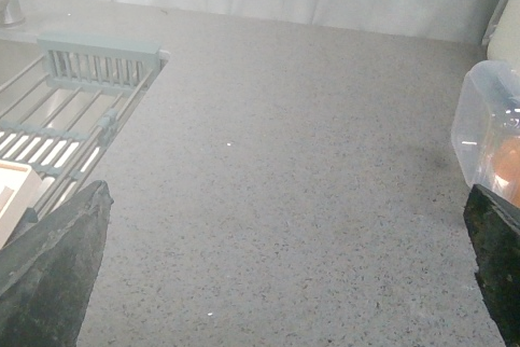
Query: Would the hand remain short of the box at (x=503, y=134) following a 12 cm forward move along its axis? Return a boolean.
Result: True
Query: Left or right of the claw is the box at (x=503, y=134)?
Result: Right
